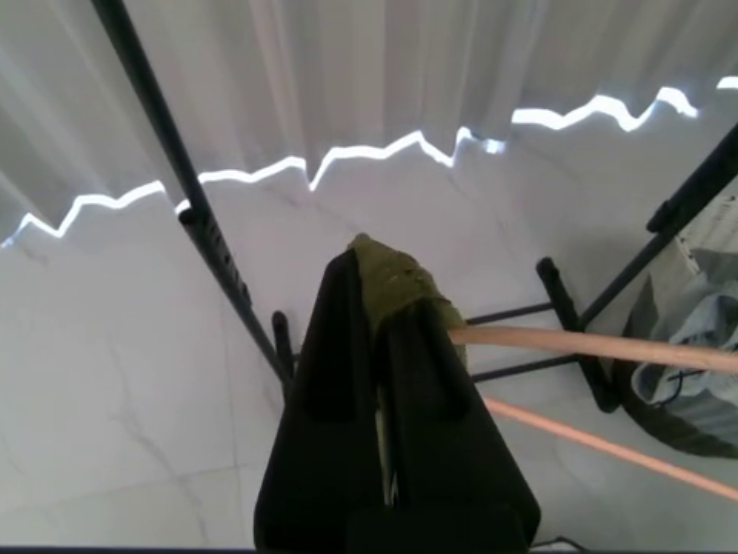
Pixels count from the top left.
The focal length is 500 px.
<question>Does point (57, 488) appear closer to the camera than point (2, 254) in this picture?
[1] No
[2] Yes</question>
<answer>[2] Yes</answer>
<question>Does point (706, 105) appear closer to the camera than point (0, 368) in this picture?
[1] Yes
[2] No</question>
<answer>[2] No</answer>
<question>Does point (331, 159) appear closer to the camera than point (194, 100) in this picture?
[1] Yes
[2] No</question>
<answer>[2] No</answer>
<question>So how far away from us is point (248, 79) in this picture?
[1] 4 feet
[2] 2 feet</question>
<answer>[1] 4 feet</answer>
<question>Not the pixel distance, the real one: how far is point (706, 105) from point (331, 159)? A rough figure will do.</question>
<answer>4 feet</answer>
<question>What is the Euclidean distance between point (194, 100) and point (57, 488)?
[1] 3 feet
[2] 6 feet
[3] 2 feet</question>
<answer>[1] 3 feet</answer>
